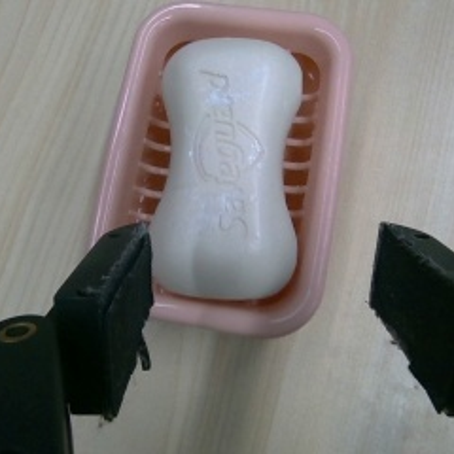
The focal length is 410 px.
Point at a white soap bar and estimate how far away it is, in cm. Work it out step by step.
Pixel: (222, 229)
Edge pixels: (221, 298), (229, 39)
Size in pixels = sqrt((229 - 221)^2 + (298 - 39)^2) = 259 px
True size: about 8.6 cm
Depth = focal length * true size / size in pixels = 410 * 8.6 / 259 = 13.6 cm
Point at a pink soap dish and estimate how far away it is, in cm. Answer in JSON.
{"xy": [184, 23], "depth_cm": 16.1}
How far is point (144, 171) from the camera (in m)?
0.16
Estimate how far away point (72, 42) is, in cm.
19.2
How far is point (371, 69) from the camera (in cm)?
18.1
